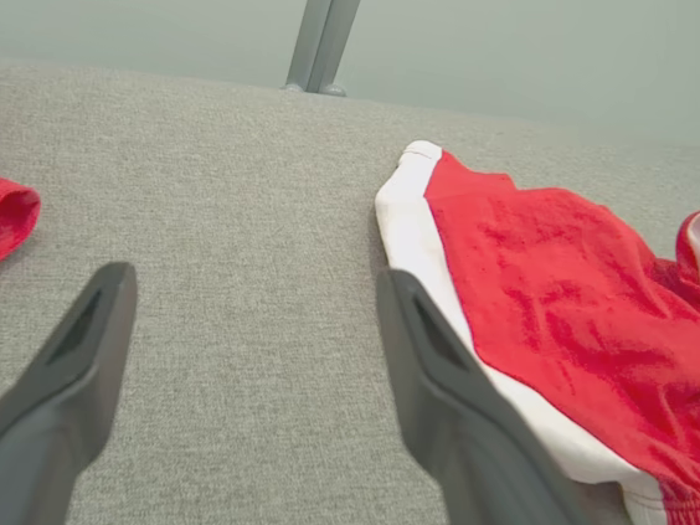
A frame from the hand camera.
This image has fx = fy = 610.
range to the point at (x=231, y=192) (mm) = 308
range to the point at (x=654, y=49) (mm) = 935
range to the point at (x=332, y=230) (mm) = 311
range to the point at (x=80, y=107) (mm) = 332
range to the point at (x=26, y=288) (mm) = 217
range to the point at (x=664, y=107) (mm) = 1019
